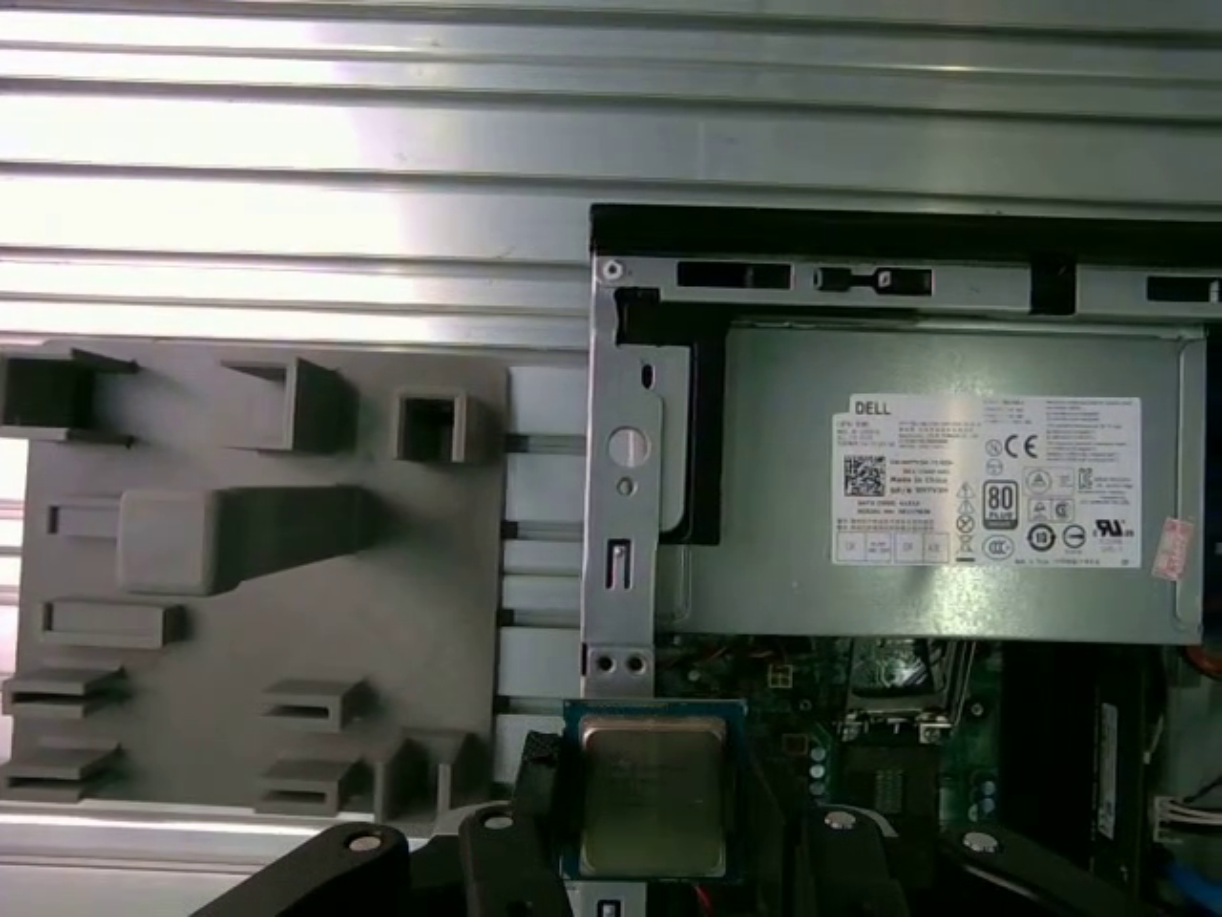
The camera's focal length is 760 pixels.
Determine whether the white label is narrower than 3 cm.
nope

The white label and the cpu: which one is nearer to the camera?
the cpu

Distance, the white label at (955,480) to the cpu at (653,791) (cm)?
10.5 cm

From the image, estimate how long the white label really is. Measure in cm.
7.8 cm

